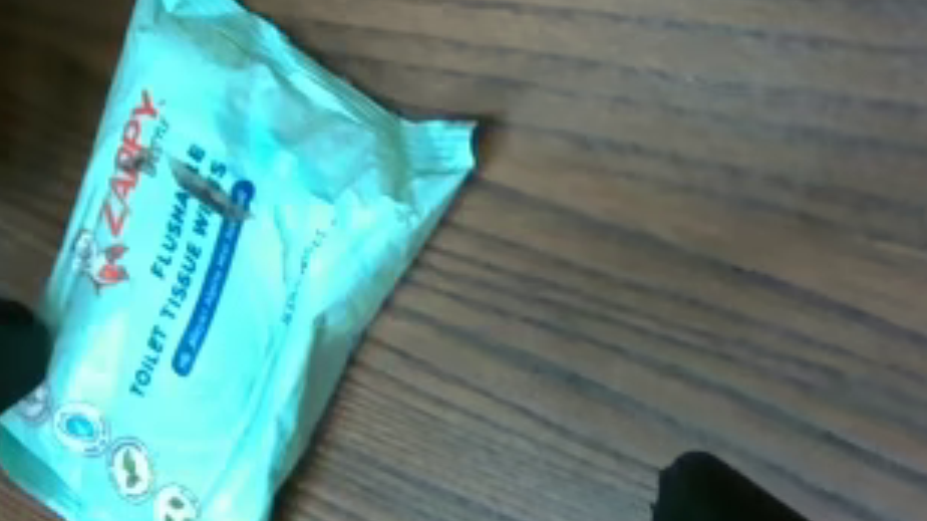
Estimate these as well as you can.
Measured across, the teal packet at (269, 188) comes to 6.7cm.
